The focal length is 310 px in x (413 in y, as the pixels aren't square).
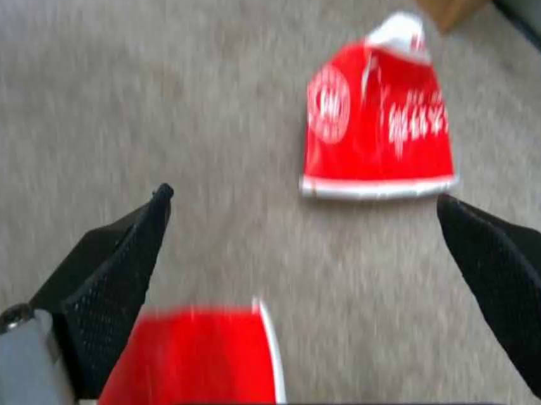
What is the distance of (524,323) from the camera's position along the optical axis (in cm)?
7.8

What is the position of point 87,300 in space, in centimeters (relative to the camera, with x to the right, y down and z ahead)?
(-4.4, 1.8, 7.5)

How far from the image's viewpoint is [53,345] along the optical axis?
6.8 cm

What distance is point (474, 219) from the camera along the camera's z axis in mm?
97

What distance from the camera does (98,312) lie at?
0.079m

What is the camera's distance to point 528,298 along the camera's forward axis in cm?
7.6

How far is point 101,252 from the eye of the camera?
0.282 ft

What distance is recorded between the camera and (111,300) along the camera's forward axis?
3.31 inches

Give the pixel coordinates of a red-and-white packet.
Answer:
(376, 119)

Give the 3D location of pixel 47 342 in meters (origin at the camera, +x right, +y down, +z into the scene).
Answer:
(-0.046, 0.022, 0.065)

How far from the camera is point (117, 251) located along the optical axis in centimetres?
8.7

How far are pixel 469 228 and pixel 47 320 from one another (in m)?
0.120
